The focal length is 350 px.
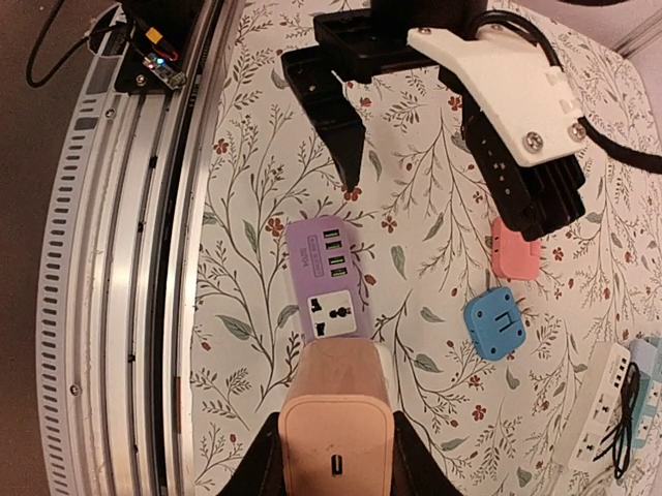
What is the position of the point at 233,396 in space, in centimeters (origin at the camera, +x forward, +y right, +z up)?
(28.2, -8.7, -13.1)

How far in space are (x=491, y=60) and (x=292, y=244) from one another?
0.202 meters

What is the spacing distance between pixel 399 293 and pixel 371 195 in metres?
0.094

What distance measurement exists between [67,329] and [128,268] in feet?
0.299

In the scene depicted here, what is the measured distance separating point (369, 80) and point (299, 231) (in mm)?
160

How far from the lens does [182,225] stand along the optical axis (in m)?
0.299

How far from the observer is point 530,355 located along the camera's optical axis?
32.7cm

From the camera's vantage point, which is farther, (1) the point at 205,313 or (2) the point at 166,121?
(2) the point at 166,121

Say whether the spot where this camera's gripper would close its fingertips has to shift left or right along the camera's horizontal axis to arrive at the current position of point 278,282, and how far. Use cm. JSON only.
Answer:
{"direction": "left", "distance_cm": 4.8}

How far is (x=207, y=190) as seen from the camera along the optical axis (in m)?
0.304

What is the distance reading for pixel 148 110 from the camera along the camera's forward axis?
306 millimetres

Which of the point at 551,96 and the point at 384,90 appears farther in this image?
the point at 384,90

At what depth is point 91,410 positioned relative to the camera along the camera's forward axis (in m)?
0.256

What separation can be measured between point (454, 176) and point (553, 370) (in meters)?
0.247

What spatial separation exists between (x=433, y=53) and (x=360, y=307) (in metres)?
0.202

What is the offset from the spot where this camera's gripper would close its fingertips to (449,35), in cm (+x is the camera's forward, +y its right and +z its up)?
(2.6, 4.6, 13.7)

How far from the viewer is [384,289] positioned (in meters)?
0.314

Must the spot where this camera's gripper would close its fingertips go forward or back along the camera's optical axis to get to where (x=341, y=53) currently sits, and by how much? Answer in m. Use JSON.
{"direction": "forward", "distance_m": 0.050}

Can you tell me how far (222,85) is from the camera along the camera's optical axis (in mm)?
321

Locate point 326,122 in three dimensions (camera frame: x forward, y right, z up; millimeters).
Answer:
(146, -3, 53)

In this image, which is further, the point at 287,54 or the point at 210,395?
the point at 210,395

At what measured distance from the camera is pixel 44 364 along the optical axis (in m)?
0.254

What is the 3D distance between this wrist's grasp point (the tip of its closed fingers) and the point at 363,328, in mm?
185

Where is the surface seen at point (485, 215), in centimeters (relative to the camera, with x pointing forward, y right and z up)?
(34.0, 15.7, 3.2)

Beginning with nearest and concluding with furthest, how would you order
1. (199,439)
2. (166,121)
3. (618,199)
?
(199,439), (166,121), (618,199)

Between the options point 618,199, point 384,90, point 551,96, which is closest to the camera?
point 551,96

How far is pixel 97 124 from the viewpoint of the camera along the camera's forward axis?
29.4 cm
